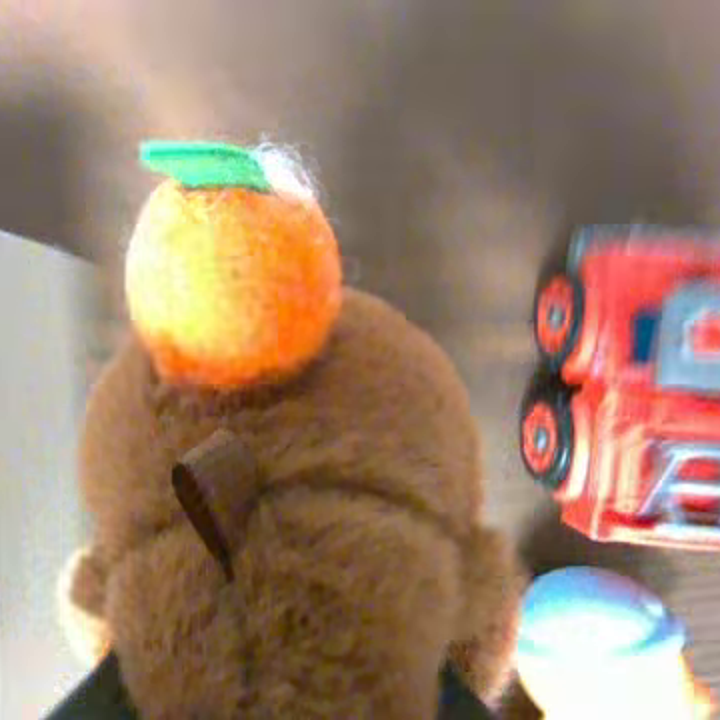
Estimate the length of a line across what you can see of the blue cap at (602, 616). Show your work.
Physical span ~ 2.6 cm
Edge pixels: (602, 571), (602, 655)
Span in pixels = 655 - 571 = 84 px
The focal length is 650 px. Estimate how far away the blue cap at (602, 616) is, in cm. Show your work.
Depth = focal length * physical span / span in pixels = 650 * 2.6 / 84 = 20.1 cm
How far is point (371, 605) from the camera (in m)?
0.062
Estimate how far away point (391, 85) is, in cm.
24.3
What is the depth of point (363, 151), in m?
0.244
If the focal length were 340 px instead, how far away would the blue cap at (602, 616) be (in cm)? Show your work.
Depth = focal length * physical span / span in pixels = 340 * 2.6 / 84 = 10.5 cm
